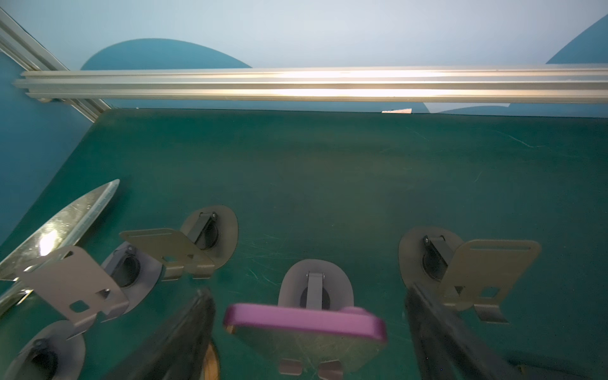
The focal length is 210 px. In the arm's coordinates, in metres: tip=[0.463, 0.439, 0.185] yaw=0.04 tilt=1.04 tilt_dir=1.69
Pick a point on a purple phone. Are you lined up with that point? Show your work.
Purple phone: at (313, 337)
Spot straight below the gripper: (321, 309)
Offset right in the picture ≈ 0.003 m
Offset up in the picture ≈ -0.014 m
Picture right, in the arm's axes = (cos(yaw), sin(yaw)) = (cos(0.04), sin(0.04)) = (0.999, 0.040)
Picture up, in the arm's axes = (-sin(yaw), cos(yaw)) = (-0.040, 0.999)
Move = offset right * picture right + offset up * picture up = 0.003 * (0.999, 0.040) + (-0.014) * (-0.040, 0.999) = (0.004, -0.014) m
Goal = tip + move = (0.463, 0.439) + (0.004, -0.014) = (0.467, 0.425) m
Length of the move = sqrt(0.004^2 + (-0.014)^2) = 0.015 m
Lined up (within 0.02 m)? 0.015 < 0.02, so yes
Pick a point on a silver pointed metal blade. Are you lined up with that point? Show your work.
Silver pointed metal blade: at (60, 232)
Spot straight below the gripper: (321, 309)
Offset right in the picture ≈ -0.342 m
Offset up in the picture ≈ 0.083 m
Picture right, in the arm's axes = (cos(yaw), sin(yaw)) = (cos(0.04), sin(0.04)) = (0.999, 0.040)
Picture up, in the arm's axes = (-sin(yaw), cos(yaw)) = (-0.040, 0.999)
Move = offset right * picture right + offset up * picture up = -0.342 * (0.999, 0.040) + 0.083 * (-0.040, 0.999) = (-0.345, 0.069) m
Goal = tip + move = (0.463, 0.439) + (-0.345, 0.069) = (0.118, 0.508) m
Length of the move = sqrt((-0.345)^2 + 0.069^2) = 0.352 m
Lined up (within 0.02 m)? 0.352 >= 0.02, so no
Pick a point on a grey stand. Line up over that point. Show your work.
Grey stand: at (64, 347)
Spot straight below the gripper: (321, 309)
Offset right in the picture ≈ -0.289 m
Offset up in the picture ≈ -0.032 m
Picture right, in the arm's axes = (cos(yaw), sin(yaw)) = (cos(0.04), sin(0.04)) = (0.999, 0.040)
Picture up, in the arm's axes = (-sin(yaw), cos(yaw)) = (-0.040, 0.999)
Move = offset right * picture right + offset up * picture up = -0.289 * (0.999, 0.040) + (-0.032) * (-0.040, 0.999) = (-0.287, -0.044) m
Goal = tip + move = (0.463, 0.439) + (-0.287, -0.044) = (0.176, 0.395) m
Length of the move = sqrt((-0.287)^2 + (-0.044)^2) = 0.290 m
Lined up before moving (within 0.02 m)? 0.290 >= 0.02, so no
